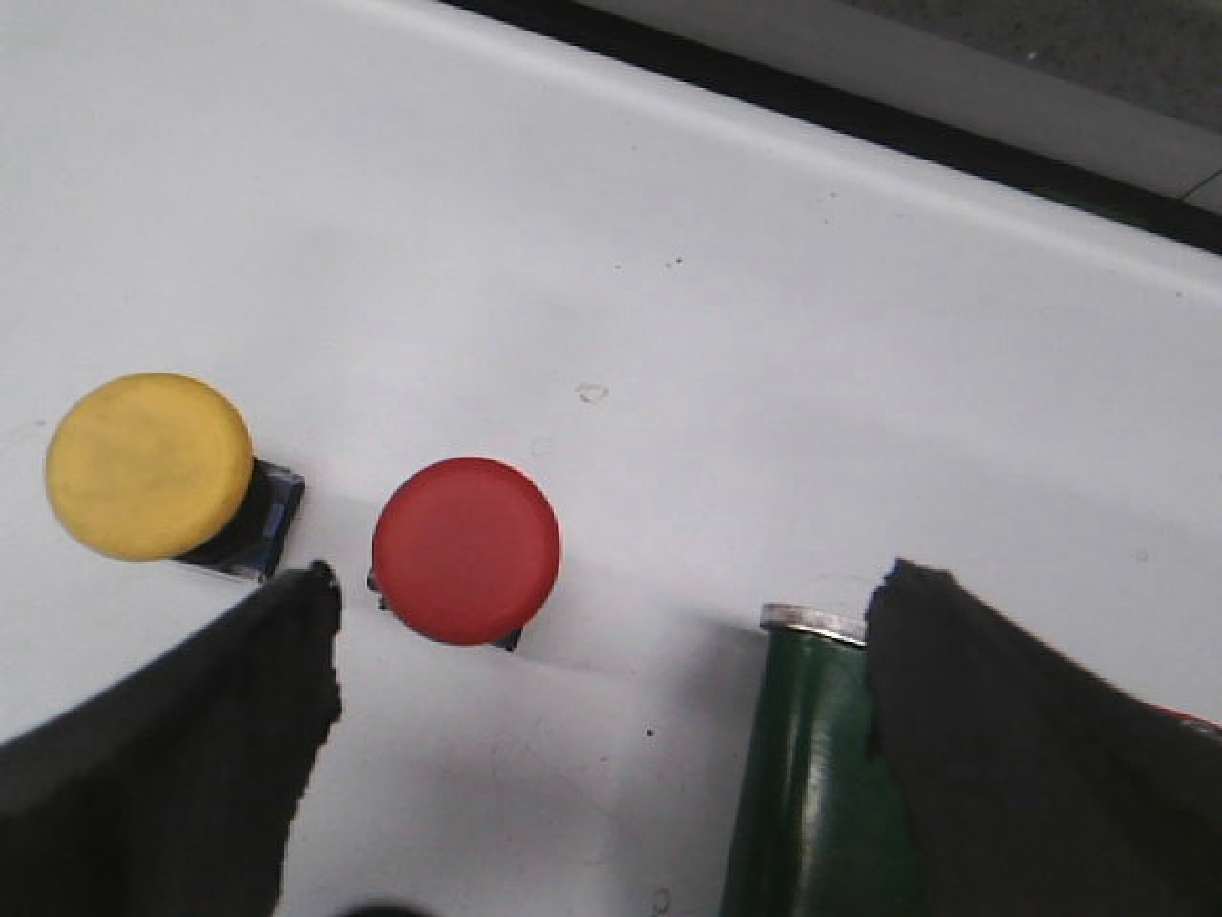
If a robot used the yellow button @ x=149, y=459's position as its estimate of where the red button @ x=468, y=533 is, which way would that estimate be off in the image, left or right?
left
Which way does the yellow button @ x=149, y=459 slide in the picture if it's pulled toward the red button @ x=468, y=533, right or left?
right
